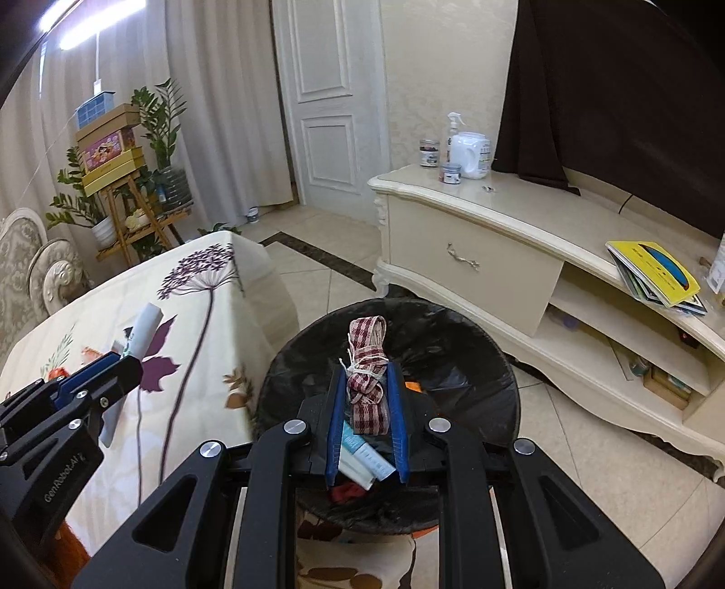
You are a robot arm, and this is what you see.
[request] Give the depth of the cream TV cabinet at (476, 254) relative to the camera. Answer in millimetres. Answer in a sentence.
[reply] I'd say 756 mm.
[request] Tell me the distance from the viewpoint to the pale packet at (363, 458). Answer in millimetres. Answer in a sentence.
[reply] It's 268 mm away.
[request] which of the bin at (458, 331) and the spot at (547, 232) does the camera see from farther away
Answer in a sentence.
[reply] I think the spot at (547, 232).
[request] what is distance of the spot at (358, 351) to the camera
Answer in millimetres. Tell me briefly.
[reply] Around 126 mm.
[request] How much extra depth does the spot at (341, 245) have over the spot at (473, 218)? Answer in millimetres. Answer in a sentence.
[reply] It's 941 mm farther away.
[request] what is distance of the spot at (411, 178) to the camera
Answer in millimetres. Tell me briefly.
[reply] 862 mm, roughly.
